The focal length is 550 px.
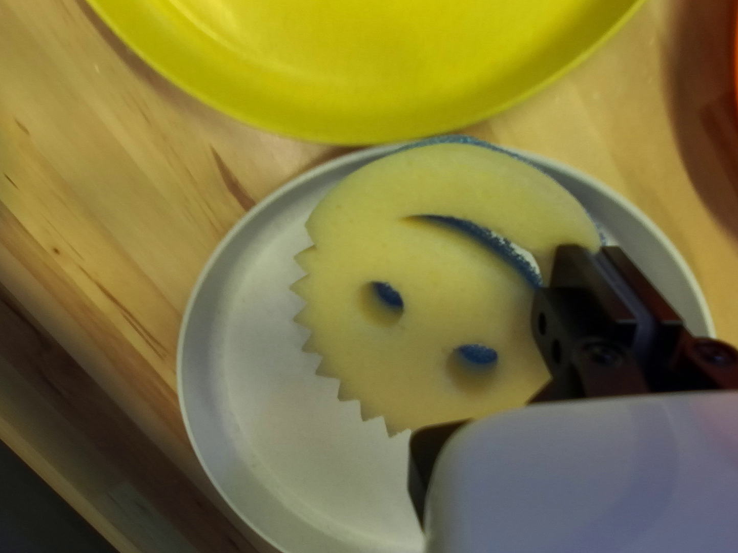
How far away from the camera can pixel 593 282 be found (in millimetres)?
129

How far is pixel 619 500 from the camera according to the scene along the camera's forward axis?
6.4 cm

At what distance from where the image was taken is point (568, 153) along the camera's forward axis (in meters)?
0.232

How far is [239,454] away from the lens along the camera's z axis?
30.1 cm

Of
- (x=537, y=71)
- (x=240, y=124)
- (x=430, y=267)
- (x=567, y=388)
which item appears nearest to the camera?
(x=567, y=388)

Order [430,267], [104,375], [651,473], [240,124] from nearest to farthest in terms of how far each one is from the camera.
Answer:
[651,473] < [430,267] < [240,124] < [104,375]

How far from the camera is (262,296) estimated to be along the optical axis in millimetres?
267

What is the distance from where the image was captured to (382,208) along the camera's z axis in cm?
15.1

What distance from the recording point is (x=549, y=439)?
73mm

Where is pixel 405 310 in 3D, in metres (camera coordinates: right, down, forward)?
(0.011, 0.010, 0.164)

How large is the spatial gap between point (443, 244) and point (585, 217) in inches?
1.51

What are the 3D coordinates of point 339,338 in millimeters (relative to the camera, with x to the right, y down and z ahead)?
(-10, 20, 173)

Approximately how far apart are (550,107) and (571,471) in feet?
0.621

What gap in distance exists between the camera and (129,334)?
28.8 centimetres

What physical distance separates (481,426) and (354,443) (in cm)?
23.2

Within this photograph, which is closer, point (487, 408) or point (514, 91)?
point (487, 408)

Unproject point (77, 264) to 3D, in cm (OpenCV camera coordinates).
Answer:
(-14.7, -0.6, 27.5)

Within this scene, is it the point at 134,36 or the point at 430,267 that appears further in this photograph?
the point at 134,36

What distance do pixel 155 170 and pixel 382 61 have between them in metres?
0.115

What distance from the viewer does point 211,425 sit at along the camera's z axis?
0.939 ft

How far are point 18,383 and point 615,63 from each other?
0.342m

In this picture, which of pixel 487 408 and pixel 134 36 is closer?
pixel 487 408

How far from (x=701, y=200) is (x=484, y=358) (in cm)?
13.6
